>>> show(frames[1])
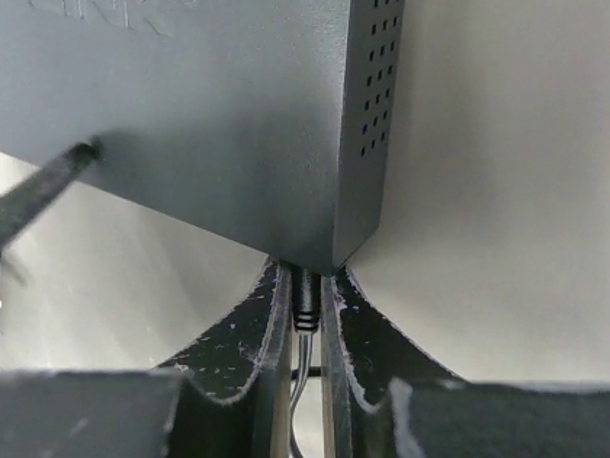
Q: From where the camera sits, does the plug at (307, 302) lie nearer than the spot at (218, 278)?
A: yes
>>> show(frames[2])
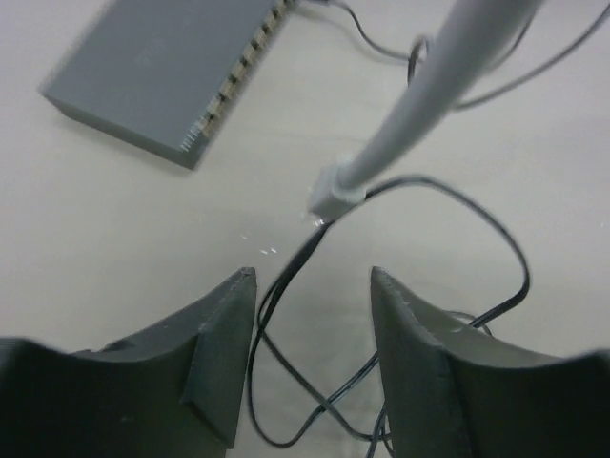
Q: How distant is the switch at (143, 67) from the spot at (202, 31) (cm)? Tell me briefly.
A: Looks like 4.3 cm.
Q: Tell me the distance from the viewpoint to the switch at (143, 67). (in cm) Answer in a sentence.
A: Its depth is about 22.3 cm.
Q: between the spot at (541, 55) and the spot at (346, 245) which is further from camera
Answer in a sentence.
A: The spot at (541, 55) is more distant.
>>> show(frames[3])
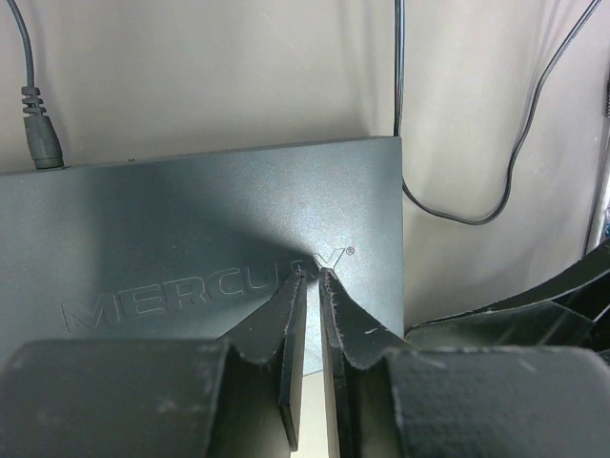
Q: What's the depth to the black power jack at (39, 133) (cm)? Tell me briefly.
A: Maybe 12.4 cm.
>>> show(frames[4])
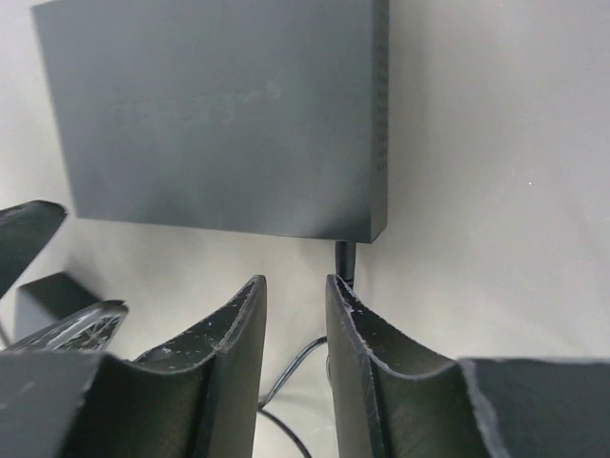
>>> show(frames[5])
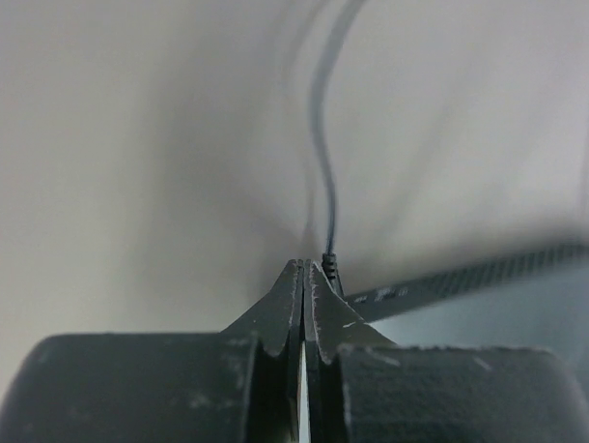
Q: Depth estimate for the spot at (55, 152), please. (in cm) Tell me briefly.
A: About 13.2 cm from the camera.
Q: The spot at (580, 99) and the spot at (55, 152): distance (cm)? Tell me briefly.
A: Around 21.5 cm, point to point.
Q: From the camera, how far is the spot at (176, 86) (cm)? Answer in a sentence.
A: It's roughly 13.4 cm from the lens.
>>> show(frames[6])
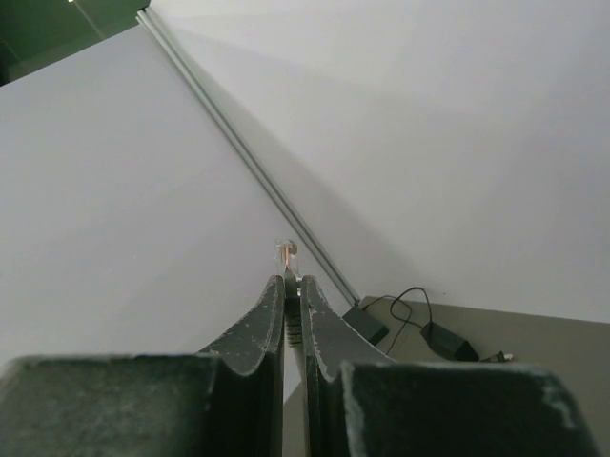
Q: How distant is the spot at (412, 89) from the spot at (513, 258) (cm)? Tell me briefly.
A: Roughly 35.6 cm.
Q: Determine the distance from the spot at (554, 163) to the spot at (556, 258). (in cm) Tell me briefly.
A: roughly 18.5 cm
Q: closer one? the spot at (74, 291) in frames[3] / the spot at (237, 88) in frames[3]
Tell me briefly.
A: Should be the spot at (74, 291) in frames[3].
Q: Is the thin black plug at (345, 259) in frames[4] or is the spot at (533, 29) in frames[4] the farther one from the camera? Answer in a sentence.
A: My answer is the thin black plug at (345, 259) in frames[4].
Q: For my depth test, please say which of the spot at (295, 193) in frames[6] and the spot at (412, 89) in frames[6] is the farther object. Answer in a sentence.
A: I think the spot at (295, 193) in frames[6].
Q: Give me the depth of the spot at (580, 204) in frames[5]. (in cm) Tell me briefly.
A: About 17.5 cm from the camera.
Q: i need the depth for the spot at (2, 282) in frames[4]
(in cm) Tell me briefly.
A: About 15.9 cm.
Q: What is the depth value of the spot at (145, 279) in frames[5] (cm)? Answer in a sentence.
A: Its depth is about 14.8 cm.
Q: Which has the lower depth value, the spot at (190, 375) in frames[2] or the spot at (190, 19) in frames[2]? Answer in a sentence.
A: The spot at (190, 375) in frames[2] is the nearer one.
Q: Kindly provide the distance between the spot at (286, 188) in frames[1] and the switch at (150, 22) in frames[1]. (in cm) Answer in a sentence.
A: It comes to 4.5 cm.
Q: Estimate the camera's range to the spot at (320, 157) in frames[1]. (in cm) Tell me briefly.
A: 11.0 cm or so.
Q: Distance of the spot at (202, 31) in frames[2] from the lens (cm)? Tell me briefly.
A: Looks like 23.0 cm.
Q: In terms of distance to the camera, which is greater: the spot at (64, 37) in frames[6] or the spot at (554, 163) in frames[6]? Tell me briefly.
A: the spot at (64, 37) in frames[6]
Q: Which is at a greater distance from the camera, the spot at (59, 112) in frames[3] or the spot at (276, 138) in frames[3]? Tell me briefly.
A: the spot at (276, 138) in frames[3]
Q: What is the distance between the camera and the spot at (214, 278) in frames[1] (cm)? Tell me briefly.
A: Maybe 18.5 cm.
